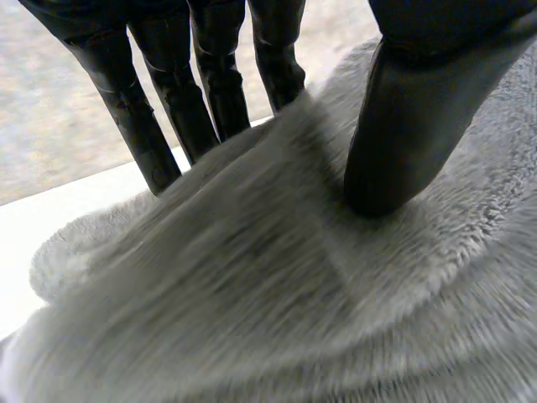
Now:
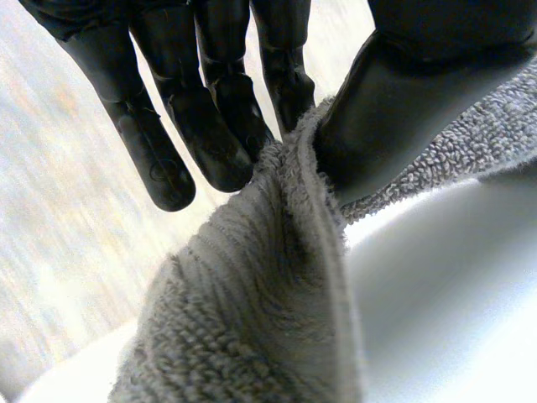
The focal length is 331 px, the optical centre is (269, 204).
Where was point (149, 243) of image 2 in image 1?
[42, 119]
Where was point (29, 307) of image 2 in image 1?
out of view
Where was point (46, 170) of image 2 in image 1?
out of view
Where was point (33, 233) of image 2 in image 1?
out of view
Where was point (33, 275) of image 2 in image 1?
out of view
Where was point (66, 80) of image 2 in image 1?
out of view
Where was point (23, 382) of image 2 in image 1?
out of view
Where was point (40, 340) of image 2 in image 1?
out of view
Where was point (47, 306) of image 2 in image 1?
out of view
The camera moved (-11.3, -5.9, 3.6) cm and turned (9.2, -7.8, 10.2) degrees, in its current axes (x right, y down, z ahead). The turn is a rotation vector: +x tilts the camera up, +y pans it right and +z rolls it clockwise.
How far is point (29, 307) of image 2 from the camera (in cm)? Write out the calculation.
In image 1: out of view, so can't triangulate
Depth: about 55.1 cm
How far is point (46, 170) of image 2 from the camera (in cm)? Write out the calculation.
In image 1: out of view, so can't triangulate
Depth: about 54.0 cm
